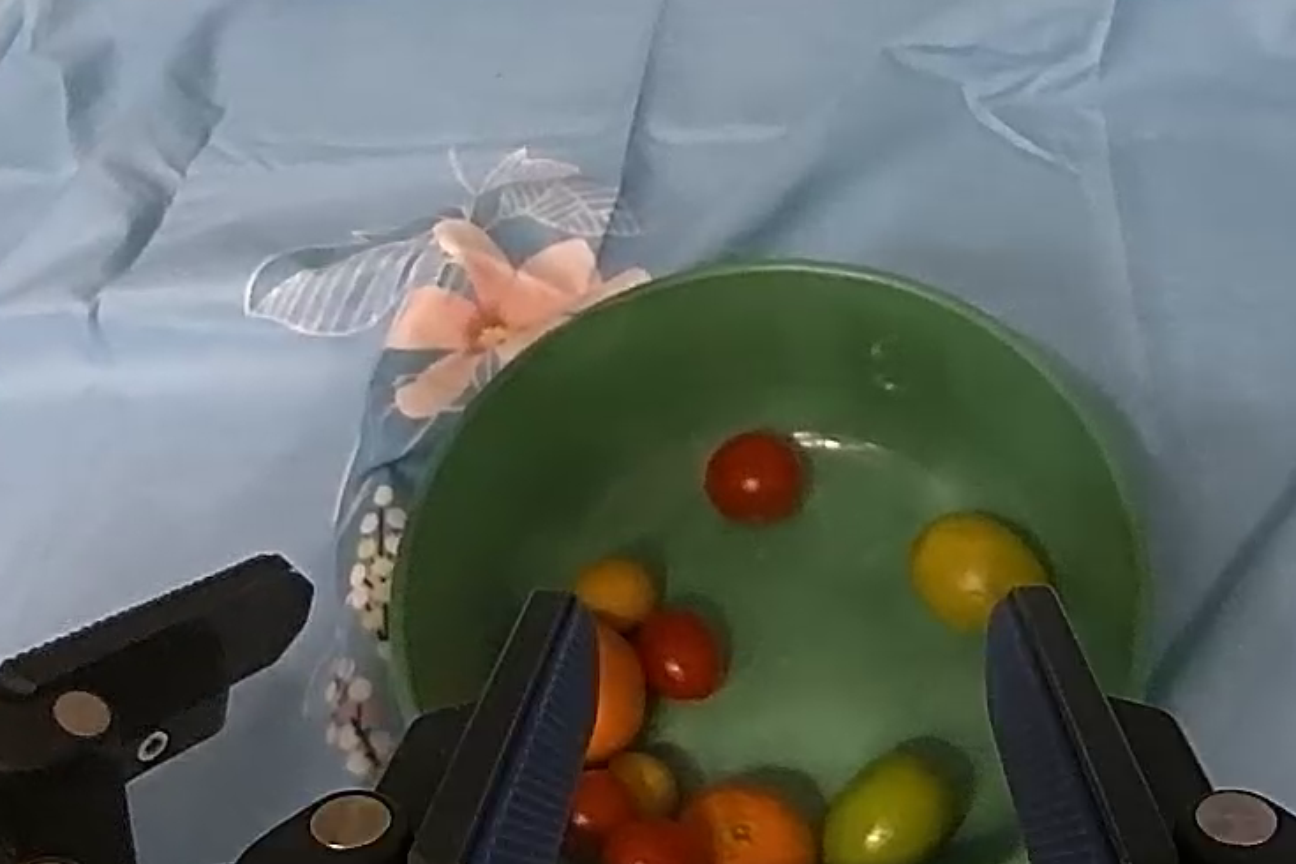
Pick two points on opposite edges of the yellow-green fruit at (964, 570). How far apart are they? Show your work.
Actual size ≈ 3.6 cm
Endpoints: (922, 601), (1015, 533)
Apparent size = √((1015 − 922)² + (601 − 533)²) = 115 px
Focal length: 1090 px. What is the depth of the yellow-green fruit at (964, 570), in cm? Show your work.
Distance = focal length × actual size / apparent size = 1090 × 3.6 / 115 = 34.1 cm
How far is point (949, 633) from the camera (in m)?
0.338
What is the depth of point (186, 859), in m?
0.298
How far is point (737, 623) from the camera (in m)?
0.348
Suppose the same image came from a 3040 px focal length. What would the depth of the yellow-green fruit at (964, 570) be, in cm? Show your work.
Distance = focal length × actual size / apparent size = 3040 × 3.6 / 115 = 95.2 cm
